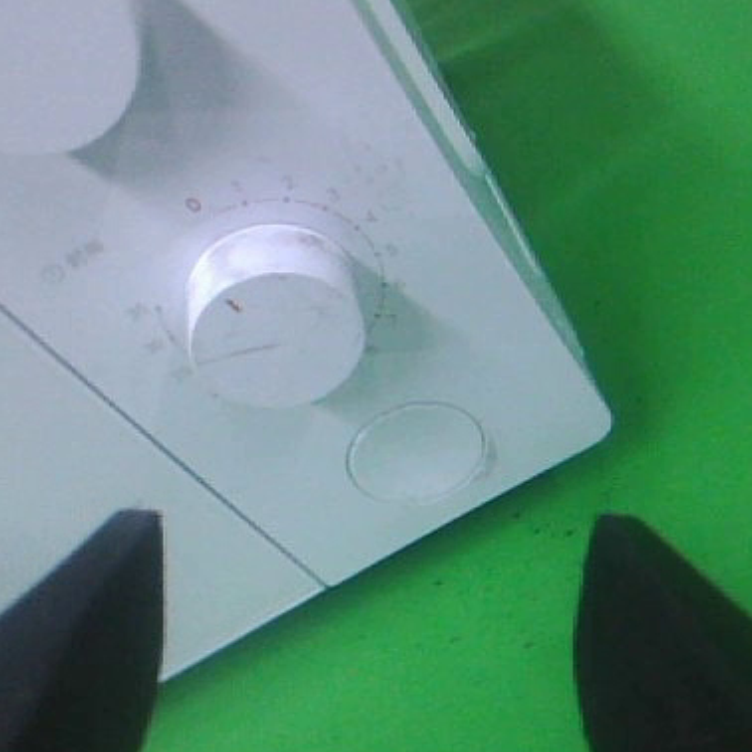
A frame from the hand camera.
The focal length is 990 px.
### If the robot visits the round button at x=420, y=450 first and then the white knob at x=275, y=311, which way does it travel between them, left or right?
left

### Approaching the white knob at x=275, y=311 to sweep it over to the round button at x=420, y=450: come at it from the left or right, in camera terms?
left

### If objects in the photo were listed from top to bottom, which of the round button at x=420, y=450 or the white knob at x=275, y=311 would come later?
the round button

